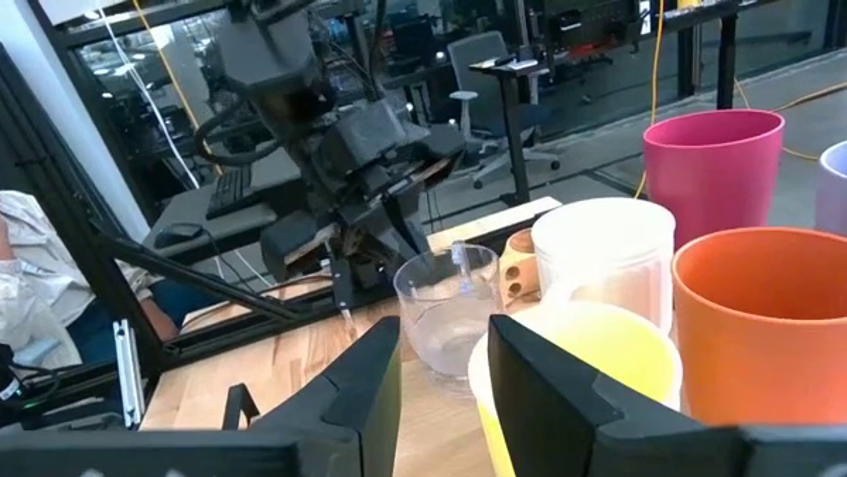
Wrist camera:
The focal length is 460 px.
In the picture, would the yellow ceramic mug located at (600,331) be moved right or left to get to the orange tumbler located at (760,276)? Right.
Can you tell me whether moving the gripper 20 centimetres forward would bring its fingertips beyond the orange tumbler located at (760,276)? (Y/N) Y.
